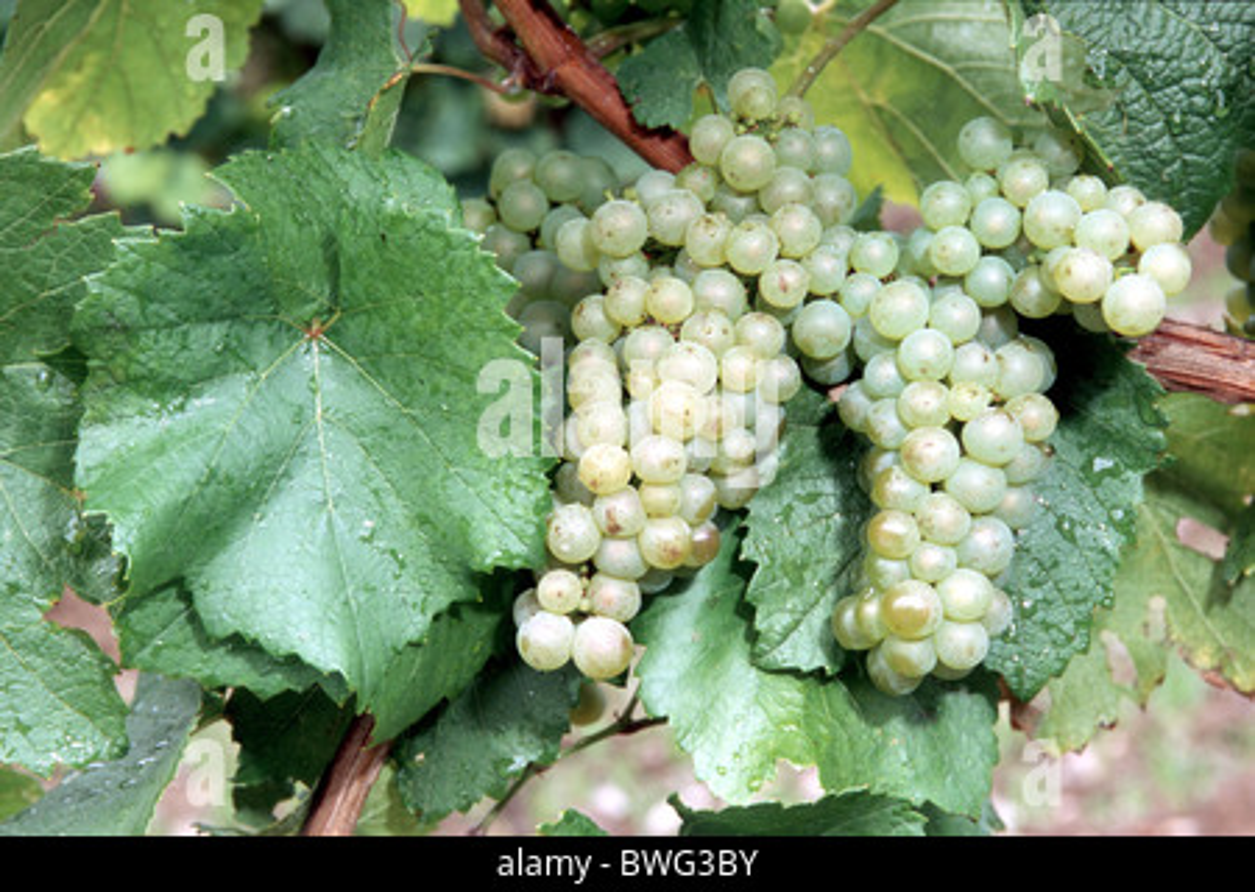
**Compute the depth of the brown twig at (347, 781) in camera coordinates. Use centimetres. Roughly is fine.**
~51 centimetres

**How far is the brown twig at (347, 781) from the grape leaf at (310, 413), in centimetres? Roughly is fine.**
~11 centimetres

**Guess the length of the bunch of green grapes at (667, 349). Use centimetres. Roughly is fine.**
~14 centimetres

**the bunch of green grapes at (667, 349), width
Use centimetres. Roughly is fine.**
~9 centimetres

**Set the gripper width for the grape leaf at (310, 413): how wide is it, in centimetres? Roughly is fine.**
~12 centimetres

